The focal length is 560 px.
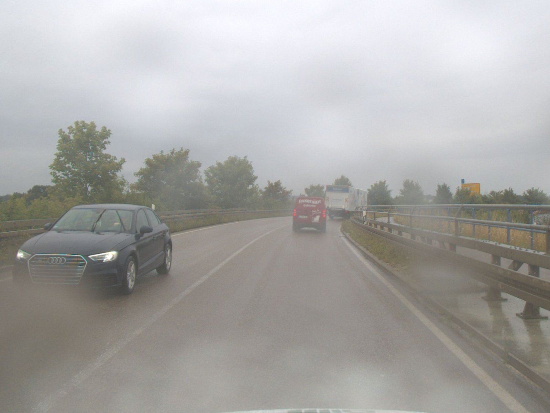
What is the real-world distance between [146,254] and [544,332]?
6176 mm

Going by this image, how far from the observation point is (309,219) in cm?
2962

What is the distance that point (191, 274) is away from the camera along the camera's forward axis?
1246 cm

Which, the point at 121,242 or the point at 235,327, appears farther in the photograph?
the point at 121,242

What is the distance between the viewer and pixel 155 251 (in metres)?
10.6

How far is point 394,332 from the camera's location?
6846mm

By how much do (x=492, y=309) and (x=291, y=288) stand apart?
385 centimetres

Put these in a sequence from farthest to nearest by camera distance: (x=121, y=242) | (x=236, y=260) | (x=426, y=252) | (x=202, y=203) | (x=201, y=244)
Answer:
(x=202, y=203) > (x=201, y=244) > (x=236, y=260) > (x=426, y=252) > (x=121, y=242)

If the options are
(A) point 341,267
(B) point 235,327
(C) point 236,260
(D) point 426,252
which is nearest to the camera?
(B) point 235,327

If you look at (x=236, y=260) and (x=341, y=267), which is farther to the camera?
(x=236, y=260)

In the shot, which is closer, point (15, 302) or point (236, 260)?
point (15, 302)

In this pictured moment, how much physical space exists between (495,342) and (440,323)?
4.51ft

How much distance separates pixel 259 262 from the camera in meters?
15.2

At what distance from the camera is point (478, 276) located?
837 centimetres

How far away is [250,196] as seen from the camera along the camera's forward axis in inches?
2263

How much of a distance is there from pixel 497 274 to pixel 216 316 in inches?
156

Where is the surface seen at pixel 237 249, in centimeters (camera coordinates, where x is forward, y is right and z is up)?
(1932, -131, -140)

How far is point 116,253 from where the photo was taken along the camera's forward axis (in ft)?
30.8

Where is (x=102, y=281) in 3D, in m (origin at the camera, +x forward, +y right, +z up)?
(9.25, -2.82, -1.16)

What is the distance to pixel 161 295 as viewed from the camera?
9499 mm

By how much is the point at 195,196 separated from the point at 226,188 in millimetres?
13479

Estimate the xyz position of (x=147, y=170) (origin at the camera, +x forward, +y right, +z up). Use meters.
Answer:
(43.86, -9.96, 2.66)

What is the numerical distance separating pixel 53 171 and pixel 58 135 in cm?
183
